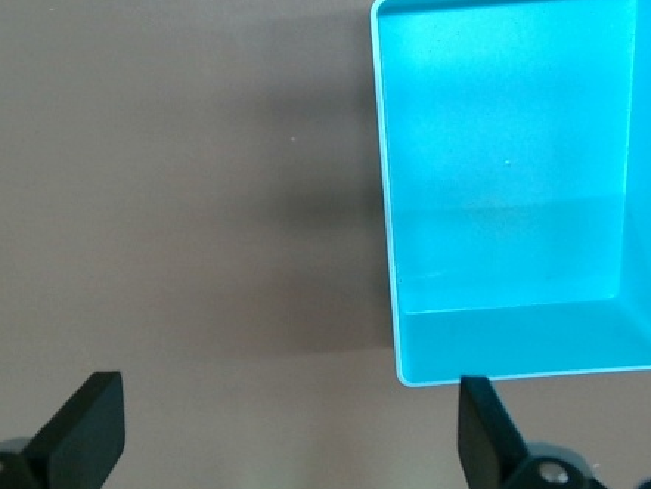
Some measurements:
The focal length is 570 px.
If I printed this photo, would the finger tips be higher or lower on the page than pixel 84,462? Higher
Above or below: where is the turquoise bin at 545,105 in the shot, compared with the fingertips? Above
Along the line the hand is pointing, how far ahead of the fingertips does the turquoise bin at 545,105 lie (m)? Around 0.357 meters
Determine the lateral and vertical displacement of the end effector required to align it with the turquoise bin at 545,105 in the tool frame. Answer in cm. 20.3 centimeters right; 8.8 centimeters up
